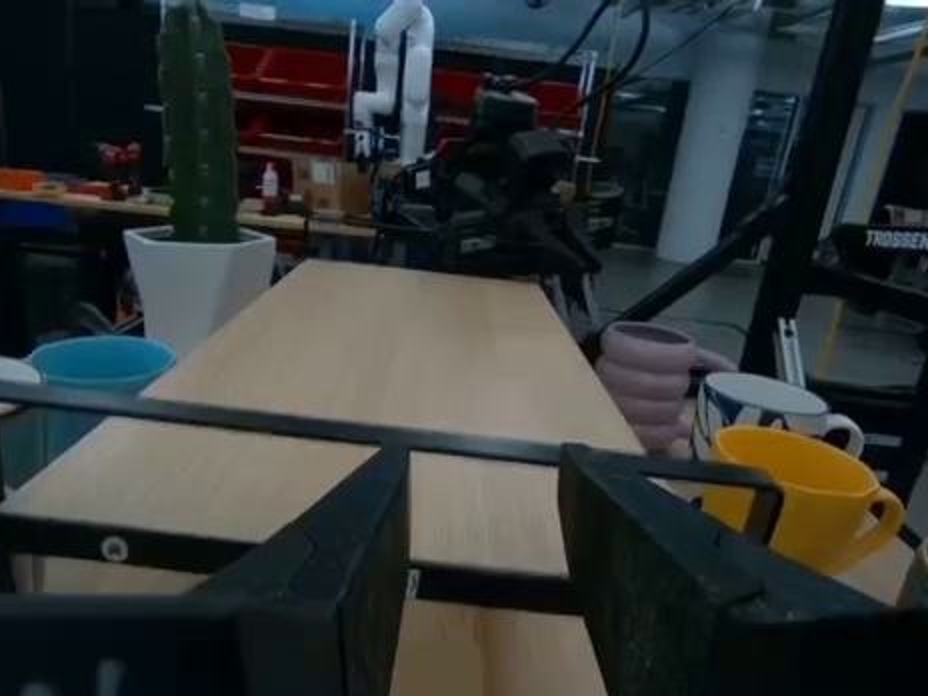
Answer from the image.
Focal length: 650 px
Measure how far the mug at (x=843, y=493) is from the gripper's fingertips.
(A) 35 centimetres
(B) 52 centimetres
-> (A)
